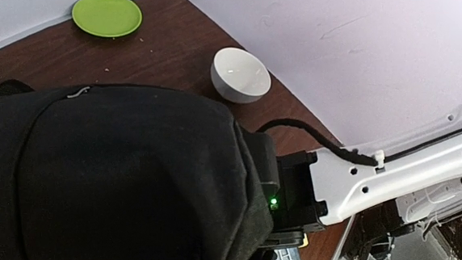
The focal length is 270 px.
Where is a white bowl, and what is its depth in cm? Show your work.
Position in the image: (240, 77)
Edge pixels: (216, 53), (260, 98)
Span in pixels = sqrt((260 - 216)^2 + (98 - 53)^2) = 63 px
Real span ≈ 11.8 cm
Distance = focal length * real span / span in pixels = 270 * 11.8 / 63 = 50.6 cm
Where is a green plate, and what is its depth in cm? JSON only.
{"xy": [102, 14], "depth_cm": 52.7}
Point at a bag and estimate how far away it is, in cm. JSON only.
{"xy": [109, 190], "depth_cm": 10.6}
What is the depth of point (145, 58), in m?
0.52
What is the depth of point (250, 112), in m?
0.55
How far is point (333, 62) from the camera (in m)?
0.59
